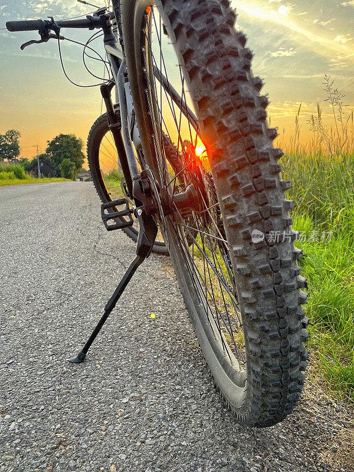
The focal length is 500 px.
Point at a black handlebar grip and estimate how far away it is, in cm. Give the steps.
Location: (25, 25)
Opposite edges: (6, 26), (43, 24)
Apparent size = sqrt((43 - 6)^2 + (26 - 24)^2) = 37 px
Physical size: about 11.9 cm
Depth = focal length * physical size / apparent size = 500 * 11.9 / 37 = 160.8 cm
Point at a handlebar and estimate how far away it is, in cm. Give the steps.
Location: (61, 24)
Opposite edges: (6, 26), (113, 17)
Apparent size = sqrt((113 - 6)^2 + (26 - 17)^2) = 107 px
Physical size: about 34.4 cm
Depth = focal length * physical size / apparent size = 500 * 34.4 / 107 = 160.7 cm
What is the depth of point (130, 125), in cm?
135.9
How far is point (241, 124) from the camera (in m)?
0.890
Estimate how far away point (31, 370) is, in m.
1.320
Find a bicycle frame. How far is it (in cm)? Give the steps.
Location: (128, 112)
Opposite edges: (111, 34), (135, 196)
Apparent size = sqrt((135 - 111)^2 + (196 - 34)^2) = 164 px
Physical size: about 45.0 cm
Depth = focal length * physical size / apparent size = 500 * 45.0 / 164 = 137.2 cm
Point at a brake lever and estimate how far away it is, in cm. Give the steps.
Location: (41, 41)
Opposite edges: (20, 46), (63, 36)
Apparent size = sqrt((63 - 20)^2 + (46 - 36)^2) = 44 px
Physical size: about 14.4 cm
Depth = focal length * physical size / apparent size = 500 * 14.4 / 44 = 163.6 cm
